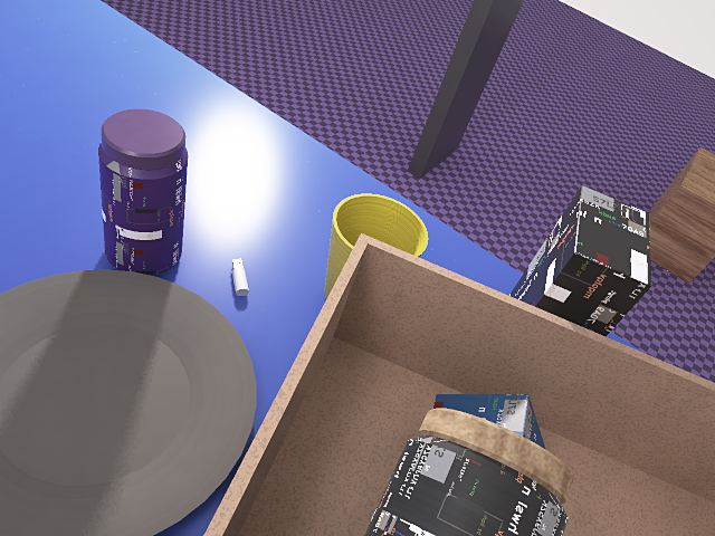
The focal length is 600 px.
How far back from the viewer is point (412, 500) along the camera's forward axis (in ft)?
0.86

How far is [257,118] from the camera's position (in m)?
0.73

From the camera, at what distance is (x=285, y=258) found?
1.903 feet

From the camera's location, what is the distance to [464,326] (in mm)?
467

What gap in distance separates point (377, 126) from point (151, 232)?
7.176 ft

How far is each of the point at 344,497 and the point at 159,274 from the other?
0.24m

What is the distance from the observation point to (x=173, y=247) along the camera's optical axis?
0.51m

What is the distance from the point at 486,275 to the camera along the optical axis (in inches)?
25.10

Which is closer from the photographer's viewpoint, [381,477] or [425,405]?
[381,477]

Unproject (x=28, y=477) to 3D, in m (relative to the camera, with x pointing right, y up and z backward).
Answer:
(-0.211, -0.134, -0.384)

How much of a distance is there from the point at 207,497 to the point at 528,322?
0.841 feet

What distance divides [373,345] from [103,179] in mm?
254

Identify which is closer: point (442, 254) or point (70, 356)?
point (70, 356)

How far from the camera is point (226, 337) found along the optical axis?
48.4 centimetres

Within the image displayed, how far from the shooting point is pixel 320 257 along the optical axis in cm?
59.3

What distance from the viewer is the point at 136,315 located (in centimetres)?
48.4

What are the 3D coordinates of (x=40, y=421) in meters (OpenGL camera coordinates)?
(-0.217, -0.105, -0.411)

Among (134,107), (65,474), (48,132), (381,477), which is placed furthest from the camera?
(134,107)

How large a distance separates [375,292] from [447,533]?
9.59 inches

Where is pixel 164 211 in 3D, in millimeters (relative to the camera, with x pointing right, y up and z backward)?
(-152, 44, -472)

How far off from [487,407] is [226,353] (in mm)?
205

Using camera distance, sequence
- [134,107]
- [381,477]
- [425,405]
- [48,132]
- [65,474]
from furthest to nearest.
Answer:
[134,107] → [48,132] → [425,405] → [381,477] → [65,474]

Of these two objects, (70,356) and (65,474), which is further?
(70,356)
